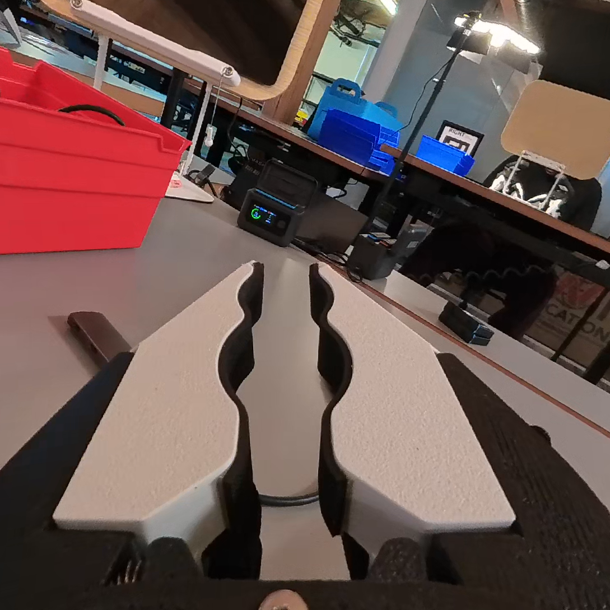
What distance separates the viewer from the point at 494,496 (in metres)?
0.068

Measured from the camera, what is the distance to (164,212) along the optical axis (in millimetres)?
511

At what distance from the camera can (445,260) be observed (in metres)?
2.259

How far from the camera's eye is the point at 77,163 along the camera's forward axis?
291 millimetres

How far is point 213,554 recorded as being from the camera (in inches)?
6.73

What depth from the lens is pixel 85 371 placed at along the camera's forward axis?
23.1cm

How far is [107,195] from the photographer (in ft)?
1.068

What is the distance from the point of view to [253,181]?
0.792 meters
